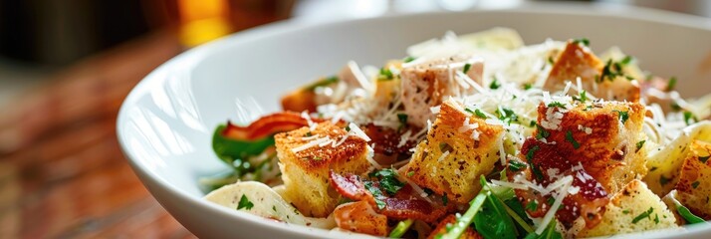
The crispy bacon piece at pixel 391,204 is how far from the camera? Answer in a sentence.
From the lens, the crispy bacon piece at pixel 391,204 is about 38.4 centimeters away.
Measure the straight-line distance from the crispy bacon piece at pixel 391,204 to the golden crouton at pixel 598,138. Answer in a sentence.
The 3D distance between the crispy bacon piece at pixel 391,204 and the golden crouton at pixel 598,138 comes to 6.5 centimeters.
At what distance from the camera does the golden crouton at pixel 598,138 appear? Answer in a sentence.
The distance from the camera to the golden crouton at pixel 598,138 comes out to 37.3 centimeters.
